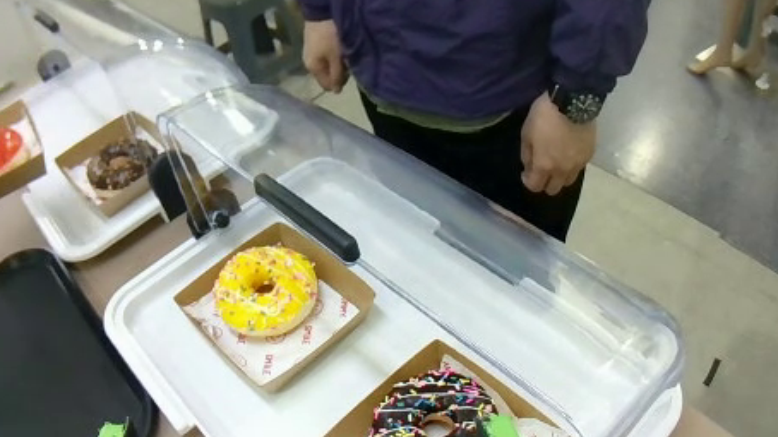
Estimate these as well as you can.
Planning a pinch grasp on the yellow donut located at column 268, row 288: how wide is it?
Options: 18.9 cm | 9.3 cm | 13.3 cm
9.3 cm
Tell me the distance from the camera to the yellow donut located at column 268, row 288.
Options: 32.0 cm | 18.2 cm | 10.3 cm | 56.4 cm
56.4 cm
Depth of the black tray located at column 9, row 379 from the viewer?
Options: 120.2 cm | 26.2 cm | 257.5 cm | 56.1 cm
56.1 cm
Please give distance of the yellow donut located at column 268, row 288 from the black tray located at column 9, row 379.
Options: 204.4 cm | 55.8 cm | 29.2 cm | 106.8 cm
29.2 cm
